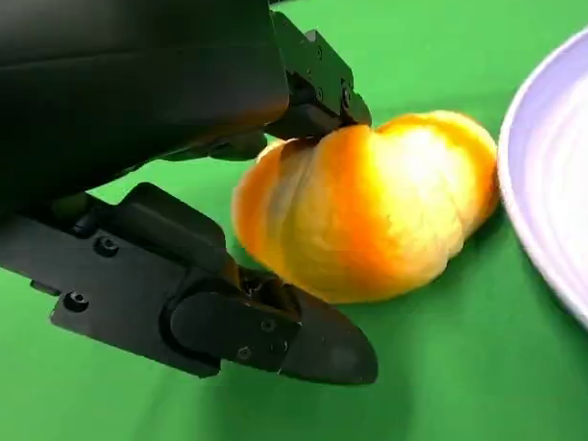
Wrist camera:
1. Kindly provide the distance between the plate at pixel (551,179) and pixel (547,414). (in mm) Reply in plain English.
The Euclidean distance from the plate at pixel (551,179) to pixel (547,414) measures 76 mm.
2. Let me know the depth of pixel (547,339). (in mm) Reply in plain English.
Along the camera's viewing axis, pixel (547,339) is 108 mm out.
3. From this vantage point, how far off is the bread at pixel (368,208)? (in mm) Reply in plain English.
Looking through the camera, the bread at pixel (368,208) is about 109 mm away.
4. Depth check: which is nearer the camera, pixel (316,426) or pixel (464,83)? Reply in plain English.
Pixel (316,426) and pixel (464,83) differ in depth, and the closer of them is pixel (316,426).
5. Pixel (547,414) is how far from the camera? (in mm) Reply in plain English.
From where the picture was taken, pixel (547,414) is about 97 mm away.
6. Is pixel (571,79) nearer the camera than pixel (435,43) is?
yes
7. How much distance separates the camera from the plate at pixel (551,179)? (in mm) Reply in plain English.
The scene depth at the plate at pixel (551,179) is 129 mm.
